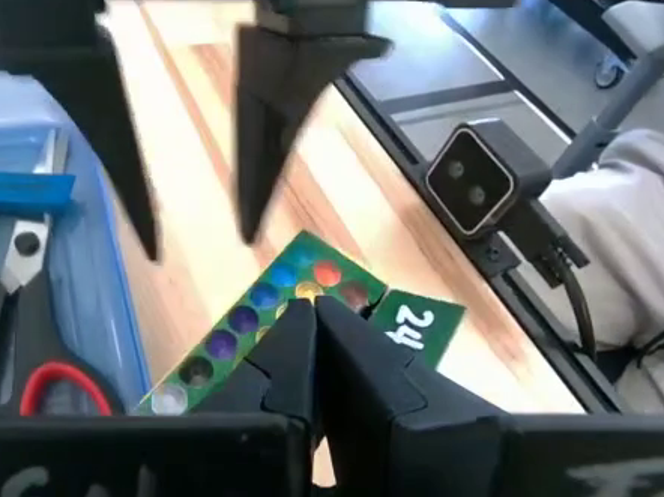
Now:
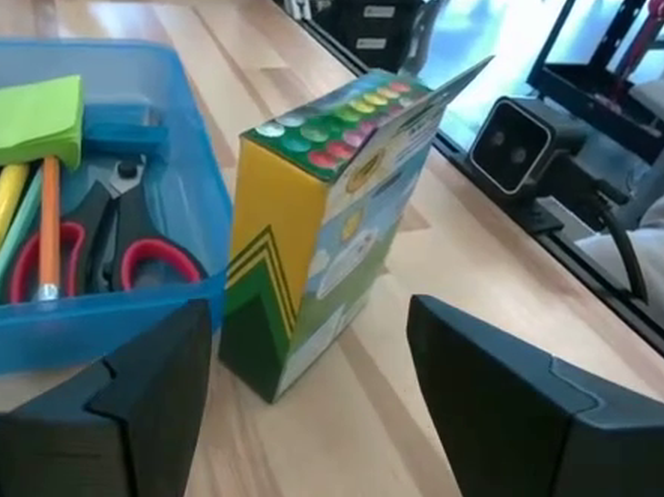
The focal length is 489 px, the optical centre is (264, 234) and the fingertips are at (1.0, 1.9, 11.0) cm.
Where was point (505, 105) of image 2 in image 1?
[465, 134]
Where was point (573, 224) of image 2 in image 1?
[528, 270]
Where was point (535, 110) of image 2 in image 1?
[496, 145]
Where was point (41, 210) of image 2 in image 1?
out of view
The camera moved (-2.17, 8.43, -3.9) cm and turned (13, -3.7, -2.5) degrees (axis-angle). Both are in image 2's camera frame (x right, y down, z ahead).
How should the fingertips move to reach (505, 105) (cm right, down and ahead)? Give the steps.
Same point in image 1: (465, 134)
Lens distortion: small
With the camera's turn undone = (465, 134) rotated by (-13, 3.7, 2.5) degrees = (501, 255)
Disparity in y = 255 - 105 = 150 px
Pixels from centre = 255 - 234 = 21 px
Depth = (focal length * move down - pixels from centre * move ahead) / disparity = (489 * 8.43 - 21 * (-3.9)) / 150 = (4122.27 - (-81.9)) / 150 = 4204.17 / 150 = 28.0 cm
Right of the camera = (x - centre x) * depth / focal length = (505 - 264) * 28.0 / 489 = 13.8 cm
Down from the camera = (y - centre y) * depth / focal length = (105 - 234) * 28.0 / 489 = -7.4 cm
From the fingertips = (right, down, depth) - fingertips = (13.8, -7.4, 28.0) - (1.0, 1.9, 11.0) = (12.8, -9.3, 17.0) cm
Is that point where the fingertips would close? no
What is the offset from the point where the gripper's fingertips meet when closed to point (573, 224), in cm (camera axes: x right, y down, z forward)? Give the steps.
Same point in image 1: (528, 270)
Lens distortion: small
With the camera's turn undone = (528, 270) rotated by (-13, 3.7, 2.5) degrees = (580, 403)
Disparity in y = 403 - 224 = 179 px
Pixels from centre = 403 - 234 = 169 px
Depth = (focal length * move down - pixels from centre * move ahead) / disparity = (489 * 8.43 - 169 * (-3.9)) / 179 = (4122.27 - (-659.1)) / 179 = 4781.37 / 179 = 26.7 cm
Right of the camera = (x - centre x) * depth / focal length = (573 - 264) * 26.7 / 489 = 16.9 cm
Down from the camera = (y - centre y) * depth / focal length = (224 - 234) * 26.7 / 489 = -0.5 cm
From the fingertips = (right, down, depth) - fingertips = (16.9, -0.5, 26.7) - (1.0, 1.9, 11.0) = (15.9, -2.4, 15.7) cm
Is that point where the fingertips would close? no
